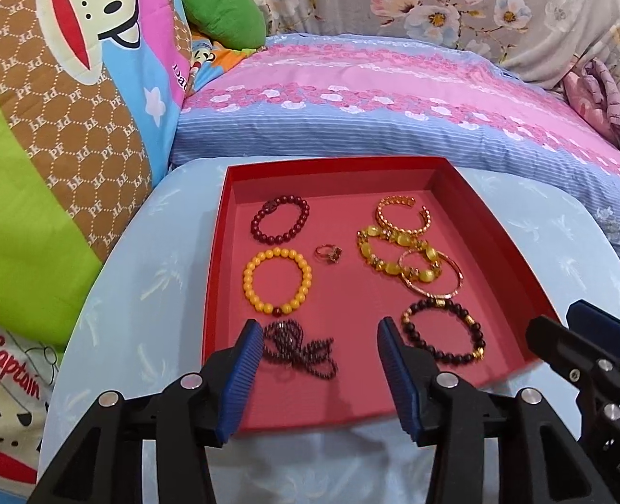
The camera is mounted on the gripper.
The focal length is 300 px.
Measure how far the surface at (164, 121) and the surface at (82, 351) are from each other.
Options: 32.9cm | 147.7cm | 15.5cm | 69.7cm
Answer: 32.9cm
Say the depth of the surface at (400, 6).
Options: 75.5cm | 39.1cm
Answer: 75.5cm
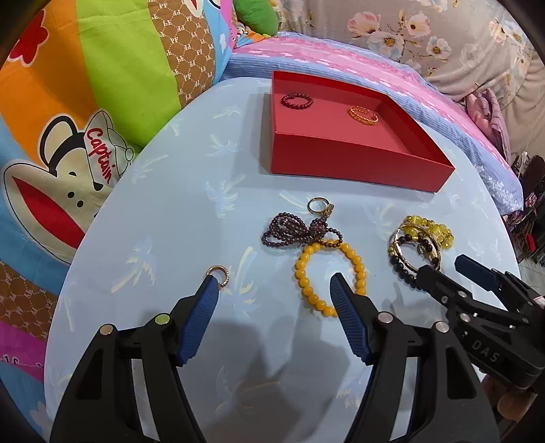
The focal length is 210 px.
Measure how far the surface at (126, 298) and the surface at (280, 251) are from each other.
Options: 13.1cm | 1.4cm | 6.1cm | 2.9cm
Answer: 13.1cm
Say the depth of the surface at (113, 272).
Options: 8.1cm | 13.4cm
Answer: 13.4cm
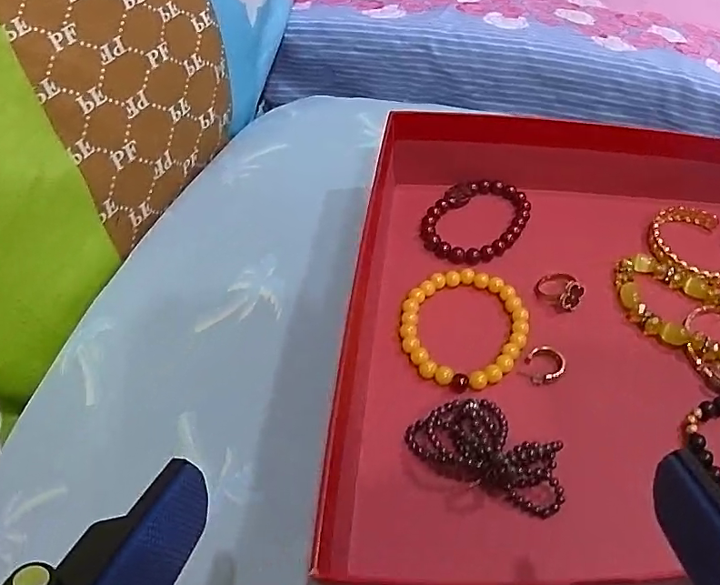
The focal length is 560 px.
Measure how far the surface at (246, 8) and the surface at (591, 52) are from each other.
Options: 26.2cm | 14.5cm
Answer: 26.2cm
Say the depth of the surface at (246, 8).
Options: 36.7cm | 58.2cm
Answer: 36.7cm
